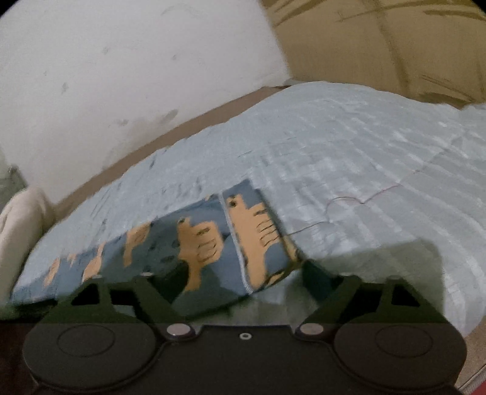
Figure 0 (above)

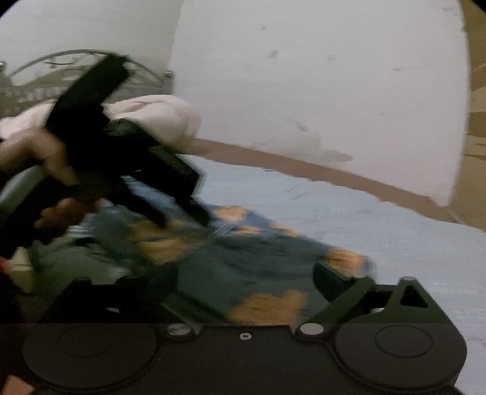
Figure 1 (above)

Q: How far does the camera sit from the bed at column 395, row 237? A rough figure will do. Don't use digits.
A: Thirty-six centimetres
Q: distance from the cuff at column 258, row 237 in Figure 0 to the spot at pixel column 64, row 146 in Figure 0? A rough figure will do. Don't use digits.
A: One hundred seventy-eight centimetres
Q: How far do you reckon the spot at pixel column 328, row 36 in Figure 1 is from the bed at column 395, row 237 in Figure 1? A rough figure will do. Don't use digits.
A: One hundred forty-one centimetres
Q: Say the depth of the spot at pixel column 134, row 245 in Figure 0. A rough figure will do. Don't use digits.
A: Twenty-four centimetres
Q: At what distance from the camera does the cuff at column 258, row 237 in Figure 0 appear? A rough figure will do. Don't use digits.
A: Eighteen centimetres
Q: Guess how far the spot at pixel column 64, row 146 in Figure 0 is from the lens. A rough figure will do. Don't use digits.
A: One hundred twenty-four centimetres
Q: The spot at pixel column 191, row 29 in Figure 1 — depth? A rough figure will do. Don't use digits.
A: One hundred forty-nine centimetres
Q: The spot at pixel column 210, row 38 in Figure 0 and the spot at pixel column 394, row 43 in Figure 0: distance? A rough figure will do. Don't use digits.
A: One hundred nine centimetres
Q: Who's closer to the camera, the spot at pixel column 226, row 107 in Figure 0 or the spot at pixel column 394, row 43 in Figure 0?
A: The spot at pixel column 394, row 43 in Figure 0
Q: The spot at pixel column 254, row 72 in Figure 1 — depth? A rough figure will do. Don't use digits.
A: One hundred forty centimetres
